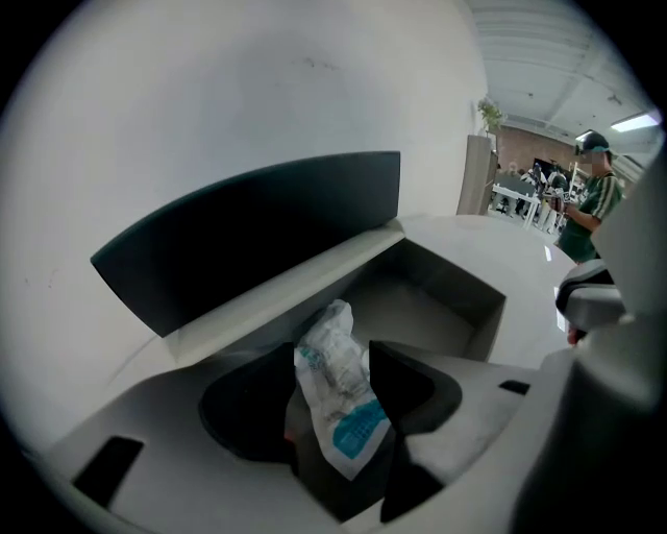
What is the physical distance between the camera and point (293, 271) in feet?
0.414

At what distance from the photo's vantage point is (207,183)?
0.149m

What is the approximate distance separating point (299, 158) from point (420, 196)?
16.52 inches

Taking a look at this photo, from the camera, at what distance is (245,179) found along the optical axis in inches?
2.80

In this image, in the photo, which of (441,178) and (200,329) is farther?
(441,178)

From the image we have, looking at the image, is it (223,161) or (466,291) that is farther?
(223,161)

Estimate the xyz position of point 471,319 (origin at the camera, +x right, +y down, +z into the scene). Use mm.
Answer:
(146, 53, 130)

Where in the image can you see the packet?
(339, 397)

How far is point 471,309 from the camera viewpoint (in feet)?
0.416

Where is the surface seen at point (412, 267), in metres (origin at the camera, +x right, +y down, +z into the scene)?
(0.093, -0.002, 0.172)

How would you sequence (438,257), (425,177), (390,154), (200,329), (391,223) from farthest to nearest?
(425,177) → (391,223) → (438,257) → (390,154) → (200,329)

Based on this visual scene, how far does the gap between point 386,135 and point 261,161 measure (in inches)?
10.47

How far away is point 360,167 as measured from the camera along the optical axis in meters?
0.108

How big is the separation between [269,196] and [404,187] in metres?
0.413

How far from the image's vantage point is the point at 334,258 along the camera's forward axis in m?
0.134

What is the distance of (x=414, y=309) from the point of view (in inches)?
6.20

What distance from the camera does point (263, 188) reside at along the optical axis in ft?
0.260

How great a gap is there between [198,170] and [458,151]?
2.994 ft

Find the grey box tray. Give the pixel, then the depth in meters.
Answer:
(443,304), 0.155 meters
